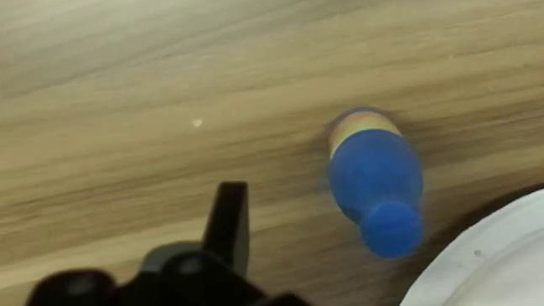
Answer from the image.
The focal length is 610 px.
the surface at (x=500, y=237) depth value: 0.258 m.
the surface at (x=146, y=281) depth value: 0.119 m.
the surface at (x=478, y=72) depth value: 0.262 m.
the surface at (x=258, y=171) depth value: 0.279 m.
